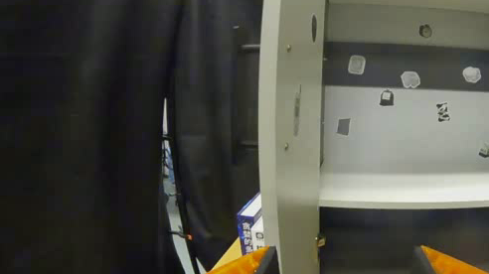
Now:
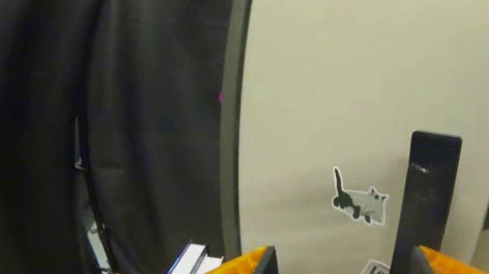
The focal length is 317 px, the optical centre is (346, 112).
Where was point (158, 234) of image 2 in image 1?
[229, 197]
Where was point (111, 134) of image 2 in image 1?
[195, 107]
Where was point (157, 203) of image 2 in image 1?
[232, 166]
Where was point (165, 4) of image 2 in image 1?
[237, 2]
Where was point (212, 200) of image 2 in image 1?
hidden
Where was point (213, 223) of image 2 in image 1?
hidden
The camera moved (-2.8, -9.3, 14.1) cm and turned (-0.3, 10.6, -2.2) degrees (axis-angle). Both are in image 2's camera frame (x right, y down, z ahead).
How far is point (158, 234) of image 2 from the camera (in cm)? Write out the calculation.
Match in image 1: (229, 197)
Lens distortion: too large to triangulate
Depth ≈ 65.0 cm
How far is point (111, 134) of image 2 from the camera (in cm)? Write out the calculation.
Match in image 1: (195, 107)
Lens distortion: too large to triangulate
Depth ≈ 57.0 cm
